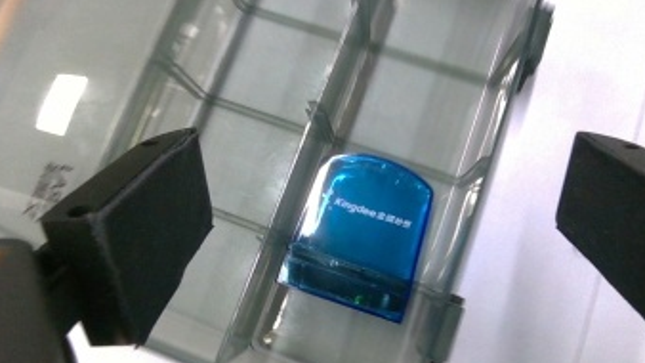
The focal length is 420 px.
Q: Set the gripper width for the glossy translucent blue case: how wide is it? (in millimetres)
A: Approx. 47 millimeters.
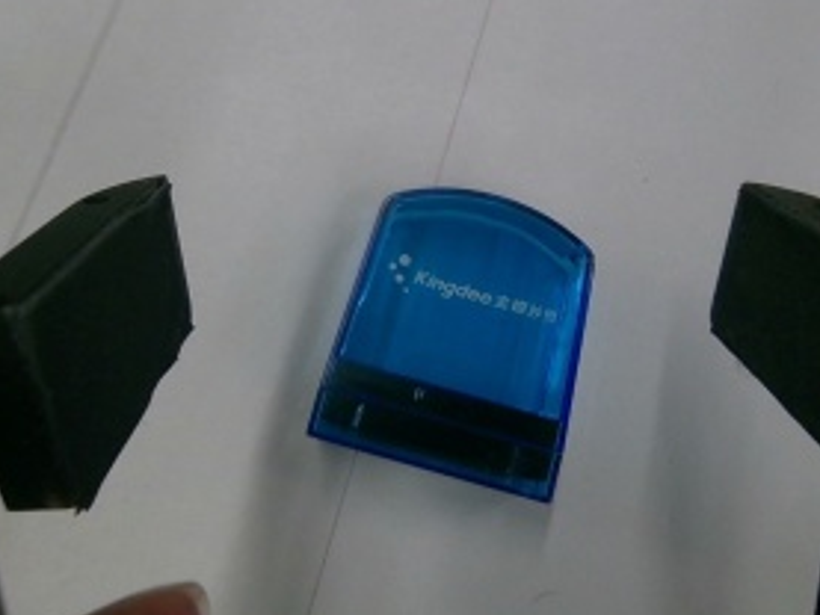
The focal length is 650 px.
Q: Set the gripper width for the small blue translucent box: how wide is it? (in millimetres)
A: Approx. 48 millimeters.
